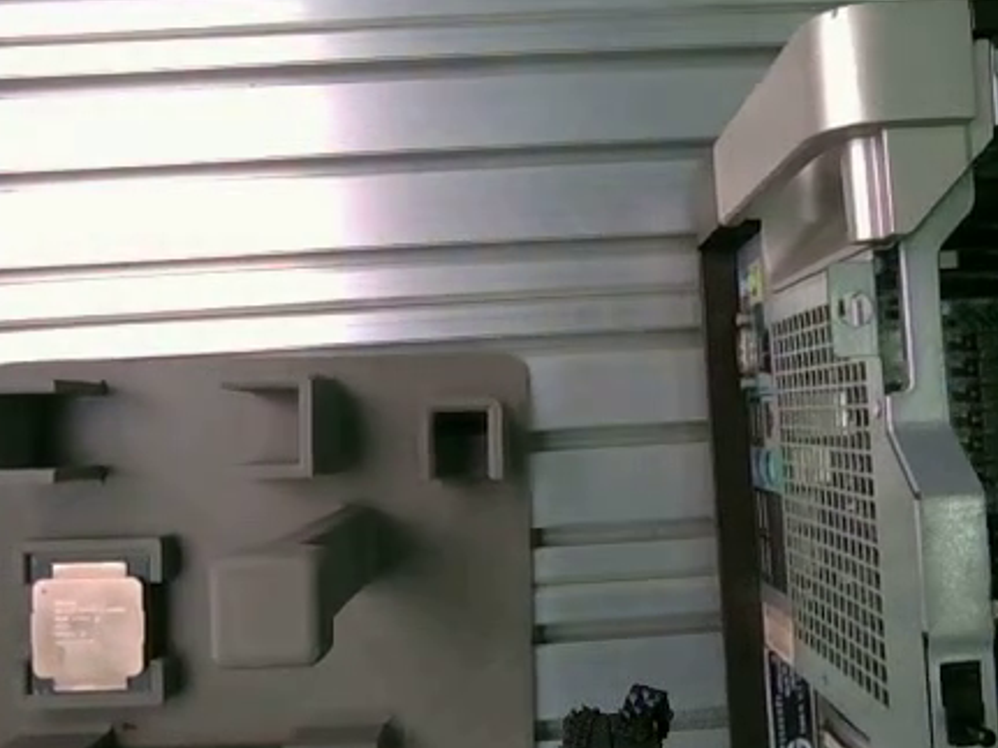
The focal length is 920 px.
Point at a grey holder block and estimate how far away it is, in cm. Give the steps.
Position in the image: (281, 594)
Edges: (276, 547), (323, 655)
Size in pixels = √((323 - 276)² + (655 - 547)²) = 118 px
Actual size ≈ 3.0 cm
Depth = focal length × actual size / size in pixels = 920 × 3.0 / 118 = 23.4 cm
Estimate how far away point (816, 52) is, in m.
0.225
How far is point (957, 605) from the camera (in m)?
0.214
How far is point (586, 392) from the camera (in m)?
0.383
